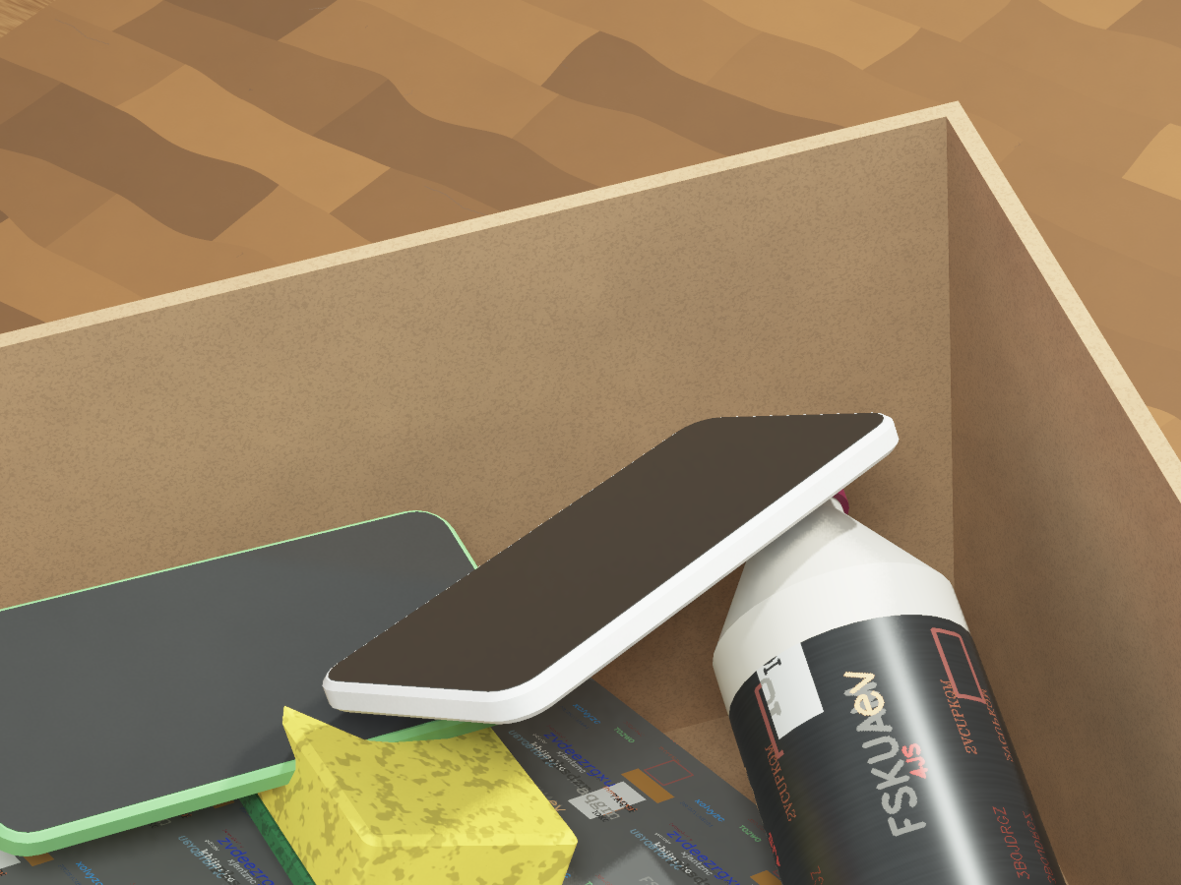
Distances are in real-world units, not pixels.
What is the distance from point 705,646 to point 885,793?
0.670ft

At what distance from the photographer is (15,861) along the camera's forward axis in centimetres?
71.9

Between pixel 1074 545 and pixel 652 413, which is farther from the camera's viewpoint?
pixel 652 413

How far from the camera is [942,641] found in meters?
0.721

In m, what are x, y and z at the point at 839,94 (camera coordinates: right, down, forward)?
(0.100, -0.139, 1.151)

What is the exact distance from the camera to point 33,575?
2.630 feet

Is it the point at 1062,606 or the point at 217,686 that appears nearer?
the point at 217,686

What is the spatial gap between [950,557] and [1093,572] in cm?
14.8

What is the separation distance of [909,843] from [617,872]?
0.315 ft

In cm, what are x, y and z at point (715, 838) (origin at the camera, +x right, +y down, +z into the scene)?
(3.4, 10.6, 77.0)

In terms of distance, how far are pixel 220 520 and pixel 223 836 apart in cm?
10.3

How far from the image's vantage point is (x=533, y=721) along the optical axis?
810 mm

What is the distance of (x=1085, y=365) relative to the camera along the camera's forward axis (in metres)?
0.711

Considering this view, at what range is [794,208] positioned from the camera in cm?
78.5

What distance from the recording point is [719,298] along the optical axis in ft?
2.624

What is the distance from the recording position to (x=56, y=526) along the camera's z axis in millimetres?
792

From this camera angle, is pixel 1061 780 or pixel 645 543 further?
pixel 1061 780

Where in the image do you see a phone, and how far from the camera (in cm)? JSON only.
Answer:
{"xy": [607, 568], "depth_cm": 70.1}
